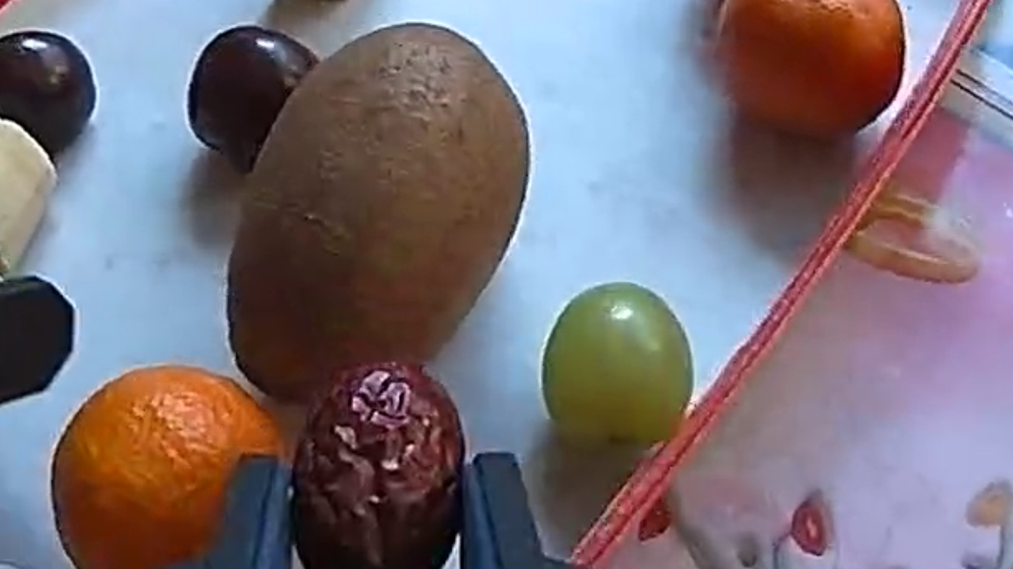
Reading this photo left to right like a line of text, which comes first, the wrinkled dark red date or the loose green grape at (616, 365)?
the wrinkled dark red date
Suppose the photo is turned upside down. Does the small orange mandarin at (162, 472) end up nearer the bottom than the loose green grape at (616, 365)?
no
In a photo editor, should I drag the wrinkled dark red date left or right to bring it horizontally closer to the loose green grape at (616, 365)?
right
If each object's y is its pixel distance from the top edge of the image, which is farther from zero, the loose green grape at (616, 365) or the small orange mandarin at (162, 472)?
the small orange mandarin
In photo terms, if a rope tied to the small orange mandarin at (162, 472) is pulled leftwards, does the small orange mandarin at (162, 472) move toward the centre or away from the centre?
away from the centre
